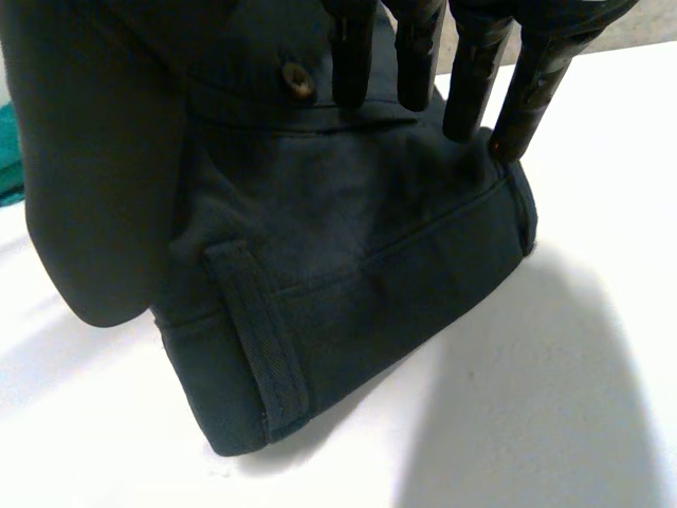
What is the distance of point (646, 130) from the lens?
28.4cm

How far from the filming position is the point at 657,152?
0.25m

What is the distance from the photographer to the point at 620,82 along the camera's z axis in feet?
1.35

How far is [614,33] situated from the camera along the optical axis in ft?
1.95

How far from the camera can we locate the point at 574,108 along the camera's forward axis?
14.12 inches

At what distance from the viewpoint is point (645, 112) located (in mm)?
316

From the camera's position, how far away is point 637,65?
18.07 inches

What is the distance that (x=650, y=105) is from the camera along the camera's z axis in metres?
0.33

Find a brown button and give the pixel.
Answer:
(294, 77)
